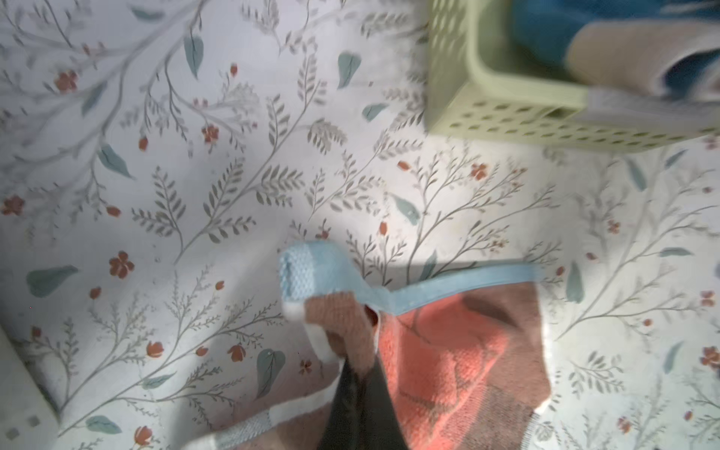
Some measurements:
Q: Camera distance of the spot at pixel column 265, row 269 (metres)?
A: It's about 0.188m away.
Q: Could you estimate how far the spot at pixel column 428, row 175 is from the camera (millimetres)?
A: Approximately 205mm.
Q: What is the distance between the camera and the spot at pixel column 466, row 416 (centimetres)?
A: Its depth is about 18.8cm.
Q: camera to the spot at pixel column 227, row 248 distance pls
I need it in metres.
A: About 0.186m from the camera.
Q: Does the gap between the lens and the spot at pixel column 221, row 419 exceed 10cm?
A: Yes.
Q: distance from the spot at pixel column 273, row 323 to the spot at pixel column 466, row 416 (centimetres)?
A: Roughly 15.7cm in a straight line.
